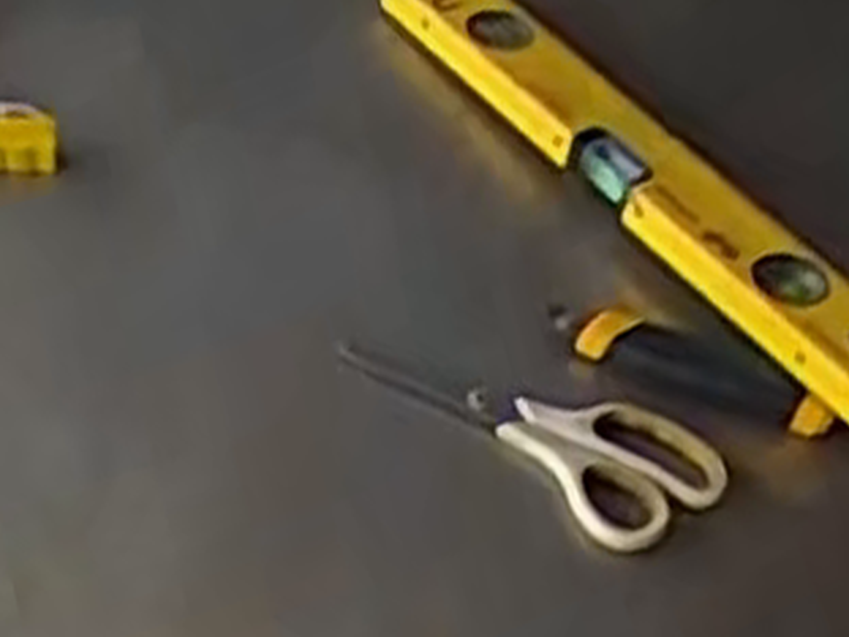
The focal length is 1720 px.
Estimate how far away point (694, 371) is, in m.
0.840
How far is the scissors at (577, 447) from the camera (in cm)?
82.3
